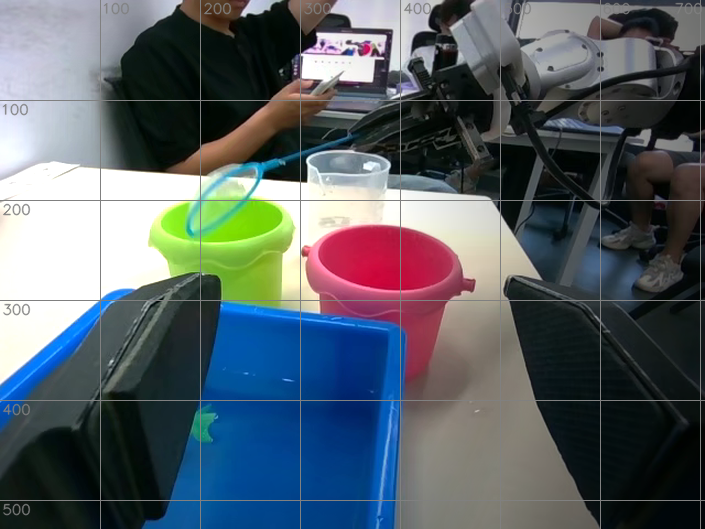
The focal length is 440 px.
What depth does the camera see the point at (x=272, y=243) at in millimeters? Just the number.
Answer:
328
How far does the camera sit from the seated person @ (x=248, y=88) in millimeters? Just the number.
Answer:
952
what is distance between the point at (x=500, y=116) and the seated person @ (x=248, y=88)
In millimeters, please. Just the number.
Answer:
784
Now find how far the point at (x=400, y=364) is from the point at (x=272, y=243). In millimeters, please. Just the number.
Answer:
148
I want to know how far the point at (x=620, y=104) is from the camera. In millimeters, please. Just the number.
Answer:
323
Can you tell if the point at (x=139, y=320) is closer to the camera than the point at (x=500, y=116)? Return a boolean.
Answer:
True
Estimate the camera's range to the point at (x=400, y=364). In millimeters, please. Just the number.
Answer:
227
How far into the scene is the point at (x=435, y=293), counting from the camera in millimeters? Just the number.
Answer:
274
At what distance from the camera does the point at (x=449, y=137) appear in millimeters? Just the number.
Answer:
312
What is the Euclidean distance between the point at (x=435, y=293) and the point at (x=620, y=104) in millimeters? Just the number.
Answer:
210
